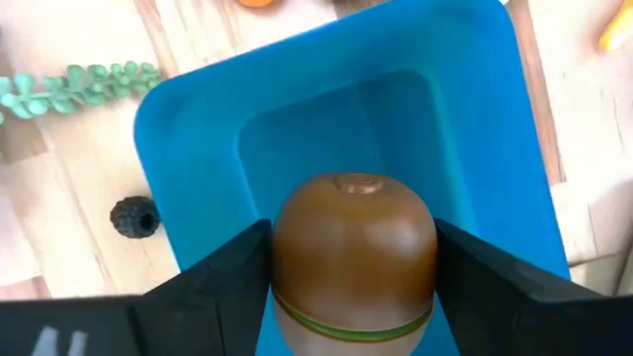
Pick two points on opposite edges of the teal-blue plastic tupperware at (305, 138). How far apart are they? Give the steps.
True size ≈ 13.0 cm
Opposite edges: (135, 138), (536, 138)
Size in the image = 536 - 135 = 401 px
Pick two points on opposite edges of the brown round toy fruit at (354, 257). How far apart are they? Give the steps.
True size ≈ 4.5 cm
Opposite edges: (273, 257), (435, 257)
Size in the image = 435 - 273 = 162 px
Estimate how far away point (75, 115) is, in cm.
18.0
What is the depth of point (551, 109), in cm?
15.6
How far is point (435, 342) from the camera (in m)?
0.177
